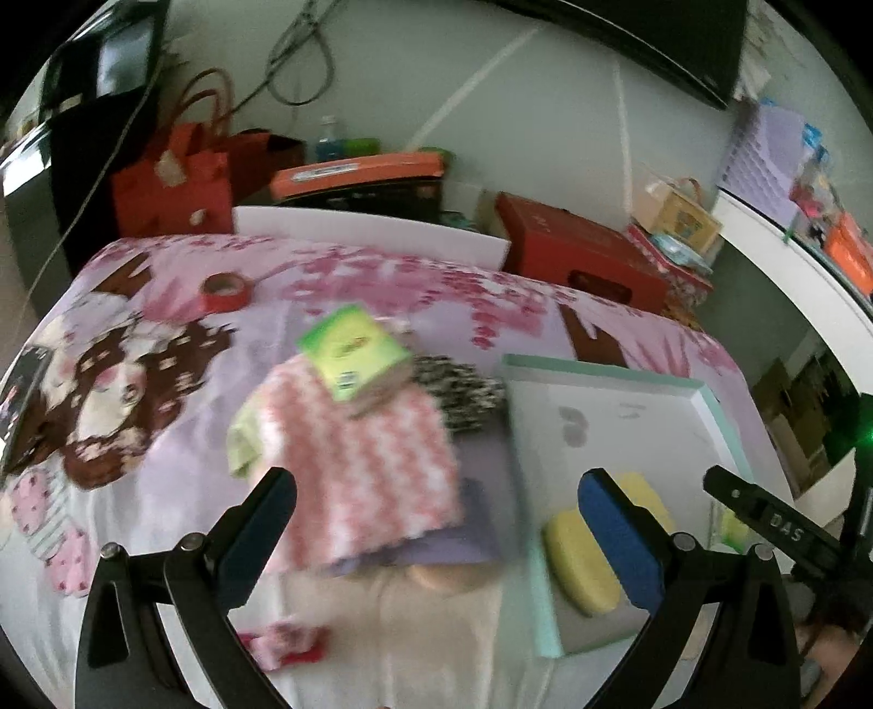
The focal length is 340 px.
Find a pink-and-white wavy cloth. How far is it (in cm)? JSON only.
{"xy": [365, 468], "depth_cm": 16.2}
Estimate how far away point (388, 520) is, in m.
0.143
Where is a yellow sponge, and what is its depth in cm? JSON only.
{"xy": [581, 562], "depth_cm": 15.8}
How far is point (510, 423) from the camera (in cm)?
23.3
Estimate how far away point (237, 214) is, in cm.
38.6
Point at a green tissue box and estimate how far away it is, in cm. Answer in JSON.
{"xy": [355, 355], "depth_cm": 18.4}
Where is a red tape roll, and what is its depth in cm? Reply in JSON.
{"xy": [226, 291], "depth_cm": 29.5}
